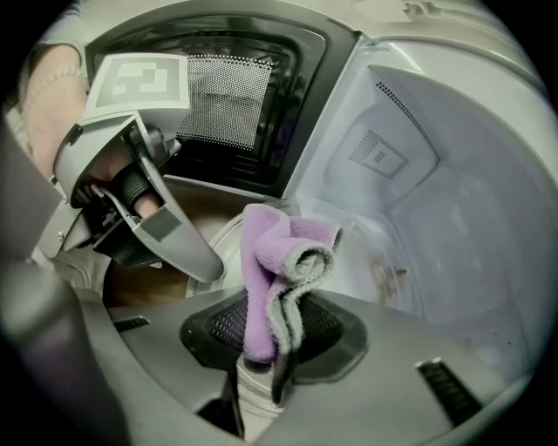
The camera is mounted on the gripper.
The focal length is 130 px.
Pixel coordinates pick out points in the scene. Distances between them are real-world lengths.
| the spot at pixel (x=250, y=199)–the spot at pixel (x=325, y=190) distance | 12.7 cm. |
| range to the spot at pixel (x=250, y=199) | 22.6 cm. |
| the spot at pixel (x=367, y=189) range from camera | 23.2 cm. |
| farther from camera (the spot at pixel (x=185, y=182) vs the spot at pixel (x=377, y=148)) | The spot at pixel (x=185, y=182). |
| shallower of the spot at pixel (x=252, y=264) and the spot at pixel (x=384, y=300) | The spot at pixel (x=252, y=264). |
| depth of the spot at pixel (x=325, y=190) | 20.1 cm. |
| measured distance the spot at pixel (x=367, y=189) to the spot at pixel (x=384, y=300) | 20.0 cm. |
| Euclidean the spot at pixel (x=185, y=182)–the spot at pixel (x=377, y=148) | 32.0 cm. |
